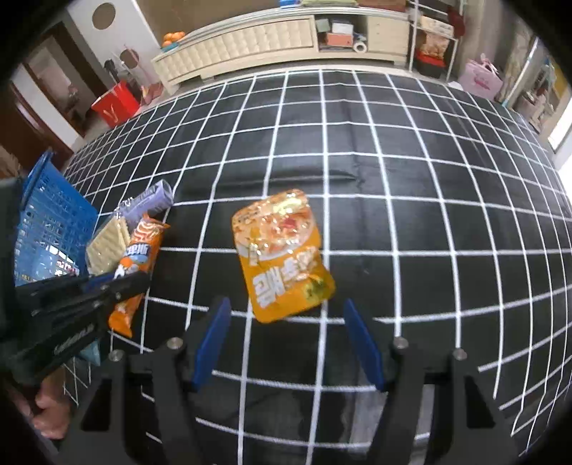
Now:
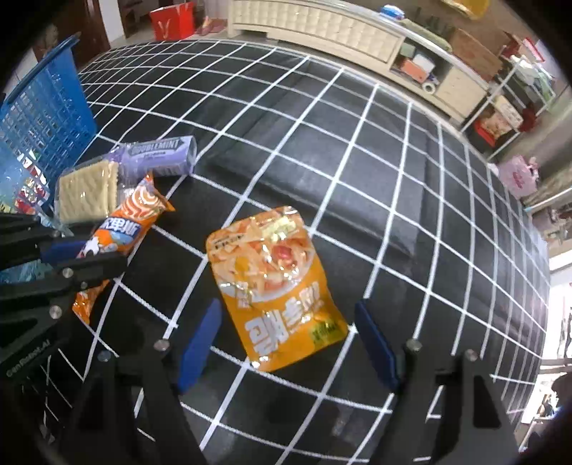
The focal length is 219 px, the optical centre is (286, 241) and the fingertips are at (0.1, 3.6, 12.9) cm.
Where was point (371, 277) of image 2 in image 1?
[325, 207]
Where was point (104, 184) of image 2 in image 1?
[119, 232]
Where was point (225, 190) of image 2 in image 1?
[197, 203]
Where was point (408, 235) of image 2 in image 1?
[346, 163]
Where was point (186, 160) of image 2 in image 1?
[165, 196]
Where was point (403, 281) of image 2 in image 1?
[358, 198]
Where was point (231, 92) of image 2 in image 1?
[180, 139]
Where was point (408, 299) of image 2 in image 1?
[370, 210]
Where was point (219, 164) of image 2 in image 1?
[189, 188]
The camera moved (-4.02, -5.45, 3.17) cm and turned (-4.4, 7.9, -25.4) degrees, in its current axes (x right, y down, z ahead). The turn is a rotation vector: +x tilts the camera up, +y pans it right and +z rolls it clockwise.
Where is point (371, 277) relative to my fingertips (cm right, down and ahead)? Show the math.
Match in image 1: (325, 207)
Lens distortion: small
Corrected for the turn = (325, 207) rotated by (4.4, -7.9, 25.4) degrees = (310, 204)
Parallax in y = 204 - 277 = -73 px
Pixels from centre = 204 - 241 = -37 px
Depth = (focal length · move down - pixels from centre · move ahead) / parallax = (219 · (-5.45) - (-37) · 3.17) / (-73) = (-1193.55 - (-117.29)) / (-73) = -1076.26 / (-73) = 14.7 cm
Right of the camera ≈ 6.1 cm
Down from the camera ≈ 2.6 cm
Offset = (right, down, depth) - fingertips = (6.1, 2.6, 14.7) - (0.1, 3.6, 12.9) = (6.0, -1.0, 1.8) cm
Between the fingers? no
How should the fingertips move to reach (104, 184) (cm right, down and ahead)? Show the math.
Match in image 1: (119, 232)
Lens distortion: too large to triangulate
Depth by eye ≈ 11.5 cm
Right of the camera ≈ -13.4 cm
Down from the camera ≈ -4.1 cm
Offset = (right, down, depth) - fingertips = (-13.4, -4.1, 11.5) - (0.1, 3.6, 12.9) = (-13.5, -7.7, -1.4) cm
Between the fingers? no
